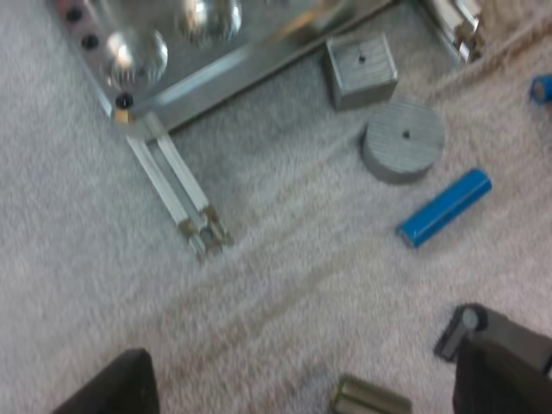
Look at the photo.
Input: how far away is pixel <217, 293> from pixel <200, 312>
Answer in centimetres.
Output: 1.6 cm.
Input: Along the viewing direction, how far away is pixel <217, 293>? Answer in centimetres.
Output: 34.2 cm.
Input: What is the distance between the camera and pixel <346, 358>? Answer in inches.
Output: 13.0 in.
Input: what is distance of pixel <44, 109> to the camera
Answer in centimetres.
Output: 37.6 cm.
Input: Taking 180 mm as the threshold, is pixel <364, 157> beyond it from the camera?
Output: Yes.
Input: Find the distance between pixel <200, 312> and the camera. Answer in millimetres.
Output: 339 mm.
